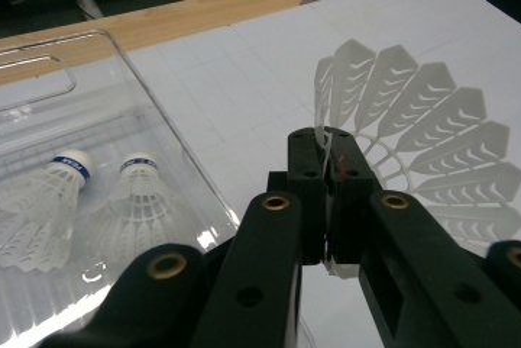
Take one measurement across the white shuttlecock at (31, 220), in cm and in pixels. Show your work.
Physical span ≈ 6.8 cm
Edge pixels: (18, 266), (49, 163)
Span in pixels = √((49 - 18)² + (266 - 163)²) = 108 px
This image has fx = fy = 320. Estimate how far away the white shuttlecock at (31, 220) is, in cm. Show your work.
Depth = focal length · physical span / span in pixels = 320 · 6.8 / 108 = 20.1 cm
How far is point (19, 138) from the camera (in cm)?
25.0
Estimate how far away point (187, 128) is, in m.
0.279
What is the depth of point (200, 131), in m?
0.280
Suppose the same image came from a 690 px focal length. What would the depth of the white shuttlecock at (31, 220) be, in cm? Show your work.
Depth = focal length · physical span / span in pixels = 690 · 6.8 / 108 = 43.4 cm
